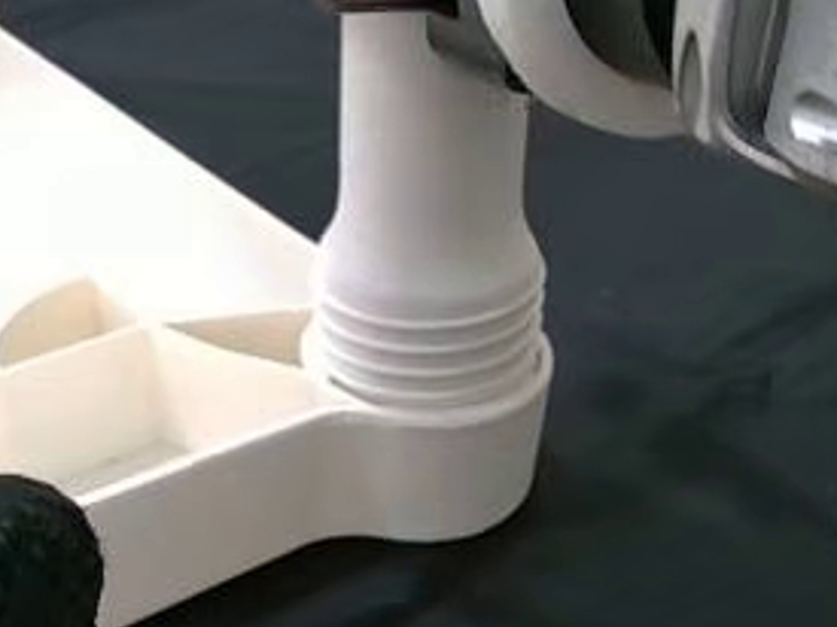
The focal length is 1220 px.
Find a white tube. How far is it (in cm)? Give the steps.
Pixel: (430, 260)
Edge pixels: (338, 205), (526, 226)
Size in the image = √((526 − 338)² + (226 − 205)²) = 189 px
True size ≈ 4.0 cm
Distance from the camera = focal length × true size ÷ size in the image = 1220 × 4.0 ÷ 189 = 25.8 cm
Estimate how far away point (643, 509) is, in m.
0.29
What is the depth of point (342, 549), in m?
0.27
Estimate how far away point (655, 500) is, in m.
0.29
